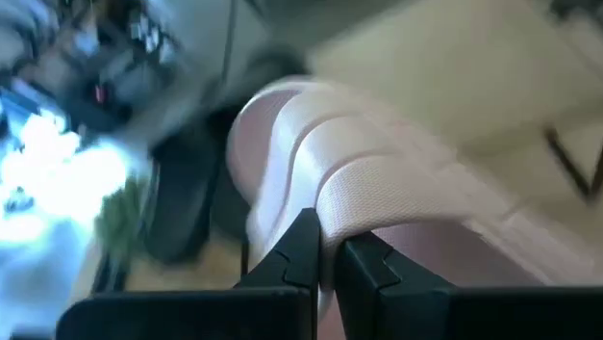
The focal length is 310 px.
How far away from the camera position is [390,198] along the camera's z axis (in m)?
0.095

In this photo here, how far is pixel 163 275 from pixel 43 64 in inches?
127.37

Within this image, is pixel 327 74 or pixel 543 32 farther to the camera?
pixel 327 74

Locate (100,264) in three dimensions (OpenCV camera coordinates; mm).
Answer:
(-429, 201, 658)

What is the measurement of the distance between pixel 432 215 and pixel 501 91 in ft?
1.255

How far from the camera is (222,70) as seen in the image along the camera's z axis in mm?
2607

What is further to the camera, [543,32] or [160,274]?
[160,274]

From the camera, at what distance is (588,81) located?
1.120ft

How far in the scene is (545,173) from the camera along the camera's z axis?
0.319m

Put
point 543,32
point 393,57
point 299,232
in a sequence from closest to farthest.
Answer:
point 299,232
point 543,32
point 393,57

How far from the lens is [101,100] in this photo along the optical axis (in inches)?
121.10

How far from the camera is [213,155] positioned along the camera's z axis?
1.706 feet

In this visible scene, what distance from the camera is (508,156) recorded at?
34.8 centimetres

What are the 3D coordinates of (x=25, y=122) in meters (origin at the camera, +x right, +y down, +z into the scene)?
(-2.540, -0.434, 2.838)

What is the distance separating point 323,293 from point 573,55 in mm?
447

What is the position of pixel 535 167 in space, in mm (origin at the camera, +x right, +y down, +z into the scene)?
(247, -3, 327)

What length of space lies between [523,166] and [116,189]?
1.922 ft

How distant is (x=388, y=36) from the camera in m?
0.551

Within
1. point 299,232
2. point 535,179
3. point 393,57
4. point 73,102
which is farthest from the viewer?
point 73,102

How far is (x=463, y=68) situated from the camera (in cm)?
43.5

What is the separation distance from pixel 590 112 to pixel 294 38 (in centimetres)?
222.9

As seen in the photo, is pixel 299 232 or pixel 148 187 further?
pixel 148 187

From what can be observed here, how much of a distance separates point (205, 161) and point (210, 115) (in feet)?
0.256
